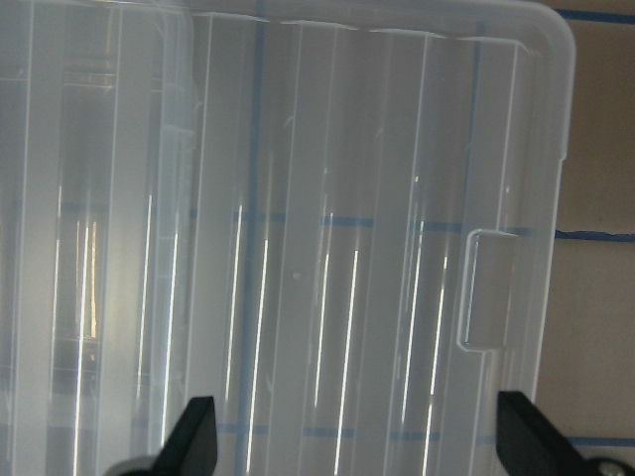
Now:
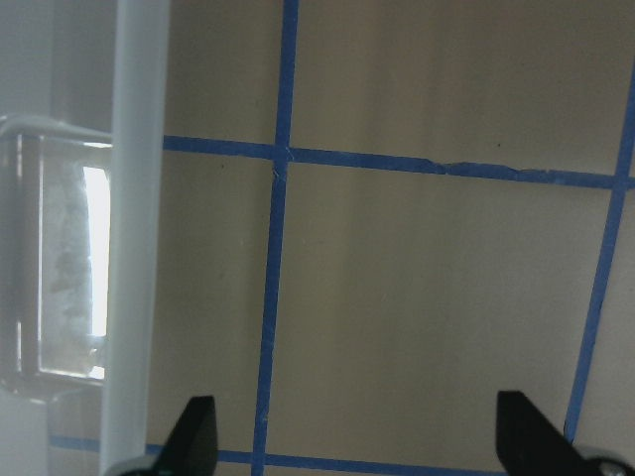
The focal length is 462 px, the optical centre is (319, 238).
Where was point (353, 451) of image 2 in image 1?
hidden
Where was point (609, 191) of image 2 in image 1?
out of view
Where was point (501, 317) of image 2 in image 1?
[608, 328]
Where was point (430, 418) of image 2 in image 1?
[564, 401]
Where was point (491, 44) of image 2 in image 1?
[593, 160]
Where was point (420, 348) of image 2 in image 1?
[557, 352]
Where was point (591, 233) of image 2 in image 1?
out of view
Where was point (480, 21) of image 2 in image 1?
[586, 147]
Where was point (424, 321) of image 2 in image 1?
[559, 333]
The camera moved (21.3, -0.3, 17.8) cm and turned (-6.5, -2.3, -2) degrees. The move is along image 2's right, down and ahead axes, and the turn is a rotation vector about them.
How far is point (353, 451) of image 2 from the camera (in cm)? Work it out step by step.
Match in image 1: hidden, so can't triangulate
Estimated depth ~ 36.4 cm
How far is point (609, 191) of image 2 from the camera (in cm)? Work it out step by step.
Match in image 1: out of view, so can't triangulate
Estimated depth ~ 32.3 cm
